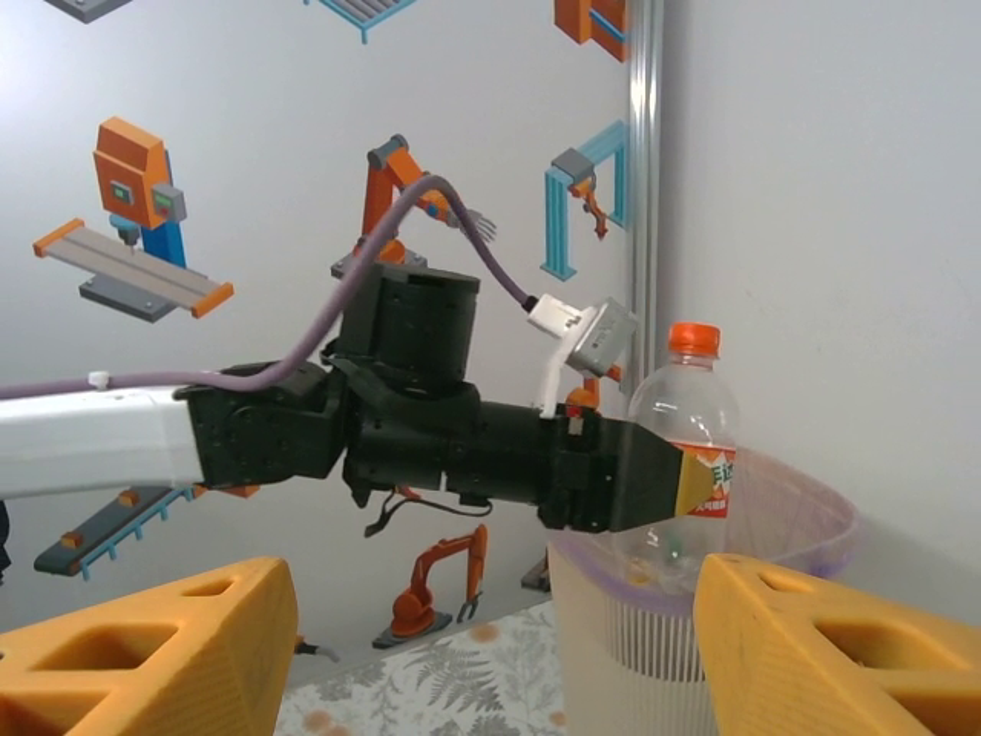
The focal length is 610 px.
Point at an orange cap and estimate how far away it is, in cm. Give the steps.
Pixel: (690, 338)
Endpoints: (669, 335), (719, 342)
Apparent size = sqrt((719 - 669)**2 + (342 - 335)**2) = 50 px
True size ~ 2.9 cm
Distance from the camera = focal length * true size / apparent size = 610 * 2.9 / 50 = 35.4 cm
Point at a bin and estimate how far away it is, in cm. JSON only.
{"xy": [629, 650], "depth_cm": 45.2}
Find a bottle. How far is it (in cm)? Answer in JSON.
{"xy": [682, 402], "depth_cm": 35.3}
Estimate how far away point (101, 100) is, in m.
0.603
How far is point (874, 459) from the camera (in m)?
0.694
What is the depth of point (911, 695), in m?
0.057
